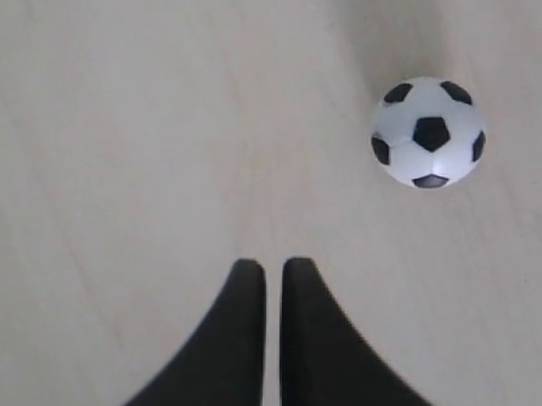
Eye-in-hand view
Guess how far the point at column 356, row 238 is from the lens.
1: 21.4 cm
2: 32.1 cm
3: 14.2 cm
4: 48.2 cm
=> 1
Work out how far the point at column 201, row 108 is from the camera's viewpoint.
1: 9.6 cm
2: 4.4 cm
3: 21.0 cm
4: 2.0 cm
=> 3
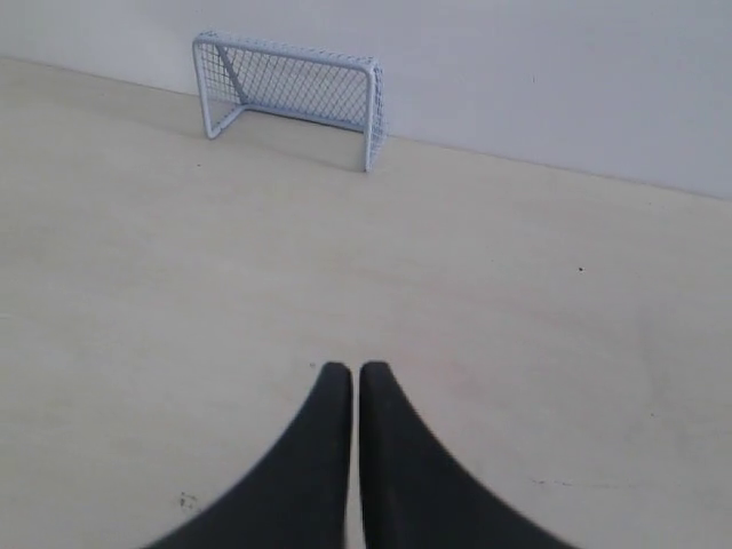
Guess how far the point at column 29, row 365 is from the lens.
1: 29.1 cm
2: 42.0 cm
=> 2
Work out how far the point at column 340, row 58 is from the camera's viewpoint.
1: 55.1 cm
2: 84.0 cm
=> 1
